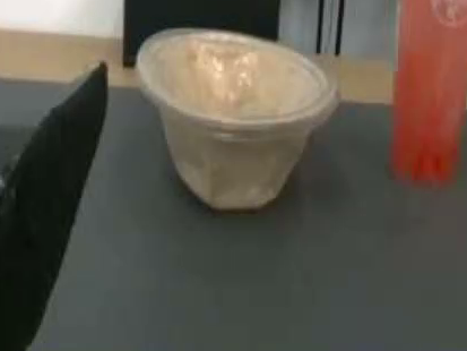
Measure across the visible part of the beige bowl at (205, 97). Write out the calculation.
True size: about 13.5 cm
Opposite edges: (139, 54), (298, 158)
Size in pixels = sqrt((298 - 139)^2 + (158 - 54)^2) = 190 px
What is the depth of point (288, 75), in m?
0.481
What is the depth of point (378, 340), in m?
0.293
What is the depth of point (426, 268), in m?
0.356
